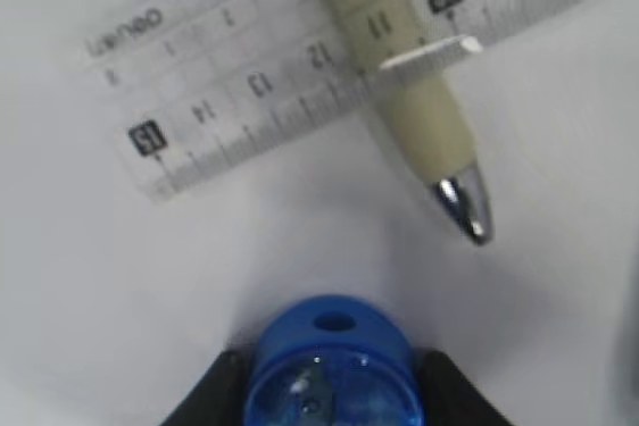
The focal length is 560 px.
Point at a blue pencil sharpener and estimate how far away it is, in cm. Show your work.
Location: (332, 398)
Opposite edges: (248, 393), (420, 403)
Span in pixels = √((420 - 248)² + (403 - 393)²) = 172 px
Physical span ≈ 3.1 cm
Distance from the camera = focal length · physical span / span in pixels = 560 · 3.1 / 172 = 10.1 cm
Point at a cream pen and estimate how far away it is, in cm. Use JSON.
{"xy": [423, 114], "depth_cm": 9.1}
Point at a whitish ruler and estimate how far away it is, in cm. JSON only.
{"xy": [254, 108], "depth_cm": 8.9}
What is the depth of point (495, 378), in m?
0.123
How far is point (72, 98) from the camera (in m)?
0.099
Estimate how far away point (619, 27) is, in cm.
9.4
